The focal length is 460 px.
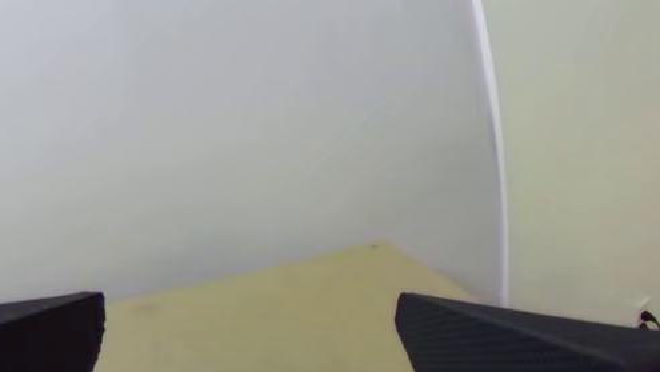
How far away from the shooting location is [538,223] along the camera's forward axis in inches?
30.98

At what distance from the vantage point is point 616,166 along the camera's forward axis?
2.760ft

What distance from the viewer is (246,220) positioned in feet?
2.072

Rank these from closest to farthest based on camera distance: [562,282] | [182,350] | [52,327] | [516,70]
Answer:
[52,327] → [182,350] → [516,70] → [562,282]

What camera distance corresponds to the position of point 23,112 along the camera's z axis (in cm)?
51.0

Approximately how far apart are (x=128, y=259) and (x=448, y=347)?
0.589 meters

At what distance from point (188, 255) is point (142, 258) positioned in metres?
0.066

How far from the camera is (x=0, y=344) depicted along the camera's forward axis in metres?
0.054

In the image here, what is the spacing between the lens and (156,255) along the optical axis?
59.7 centimetres

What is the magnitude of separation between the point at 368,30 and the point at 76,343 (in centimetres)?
63.4

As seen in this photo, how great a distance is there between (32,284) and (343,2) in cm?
61.1

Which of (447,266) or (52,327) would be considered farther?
(447,266)

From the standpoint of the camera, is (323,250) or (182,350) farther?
(323,250)

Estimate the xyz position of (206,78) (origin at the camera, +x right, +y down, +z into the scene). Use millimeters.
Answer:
(-163, -145, 584)

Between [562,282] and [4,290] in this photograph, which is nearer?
[4,290]

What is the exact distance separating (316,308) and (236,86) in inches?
12.70

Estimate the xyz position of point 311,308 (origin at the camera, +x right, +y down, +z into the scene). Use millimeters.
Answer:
(-16, 119, 436)

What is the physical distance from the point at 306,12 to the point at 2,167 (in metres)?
0.481

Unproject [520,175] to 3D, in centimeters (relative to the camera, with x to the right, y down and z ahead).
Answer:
(33.6, -1.9, 75.4)

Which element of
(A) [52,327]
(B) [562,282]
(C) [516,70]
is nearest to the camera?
(A) [52,327]

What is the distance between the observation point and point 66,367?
0.073 m

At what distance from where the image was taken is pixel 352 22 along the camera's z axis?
635 mm

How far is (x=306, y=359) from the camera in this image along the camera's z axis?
1.147ft
